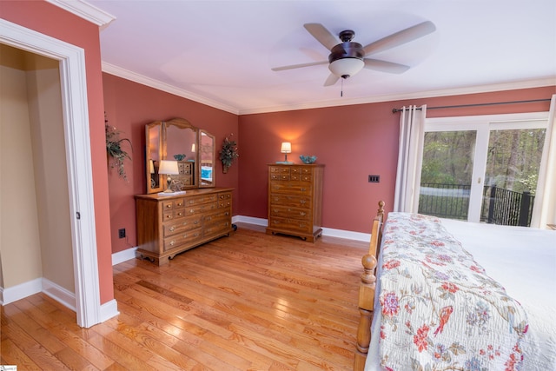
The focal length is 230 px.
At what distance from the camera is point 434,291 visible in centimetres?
110

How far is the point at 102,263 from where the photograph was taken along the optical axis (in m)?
1.94

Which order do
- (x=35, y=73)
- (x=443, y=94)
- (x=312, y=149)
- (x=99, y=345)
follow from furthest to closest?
(x=312, y=149) > (x=443, y=94) > (x=35, y=73) > (x=99, y=345)

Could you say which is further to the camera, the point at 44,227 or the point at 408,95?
the point at 408,95

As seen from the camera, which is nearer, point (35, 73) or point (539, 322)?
point (539, 322)

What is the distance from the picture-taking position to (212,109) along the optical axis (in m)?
4.40

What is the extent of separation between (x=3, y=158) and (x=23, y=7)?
4.56ft

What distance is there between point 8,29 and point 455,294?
2777mm

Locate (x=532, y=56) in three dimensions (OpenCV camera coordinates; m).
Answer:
(2.56, -1.30, 2.33)

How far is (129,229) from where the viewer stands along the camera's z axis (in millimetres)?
3170

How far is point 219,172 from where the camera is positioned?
15.5 feet

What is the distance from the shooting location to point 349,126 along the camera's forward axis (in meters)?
4.07

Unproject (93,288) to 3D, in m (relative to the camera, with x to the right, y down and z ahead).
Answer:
(-1.47, 0.82, 1.86)

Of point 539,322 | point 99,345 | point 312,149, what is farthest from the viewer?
point 312,149

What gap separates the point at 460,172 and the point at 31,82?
17.2 feet

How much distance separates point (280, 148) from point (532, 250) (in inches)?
149

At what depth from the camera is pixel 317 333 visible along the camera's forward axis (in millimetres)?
1893

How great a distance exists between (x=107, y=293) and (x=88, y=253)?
44cm

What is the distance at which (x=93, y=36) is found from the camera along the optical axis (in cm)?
176

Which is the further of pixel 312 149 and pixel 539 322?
pixel 312 149

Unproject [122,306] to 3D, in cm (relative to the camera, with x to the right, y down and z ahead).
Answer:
(-144, 112, 215)

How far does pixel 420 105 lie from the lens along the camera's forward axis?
11.8 feet

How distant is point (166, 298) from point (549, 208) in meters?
4.59
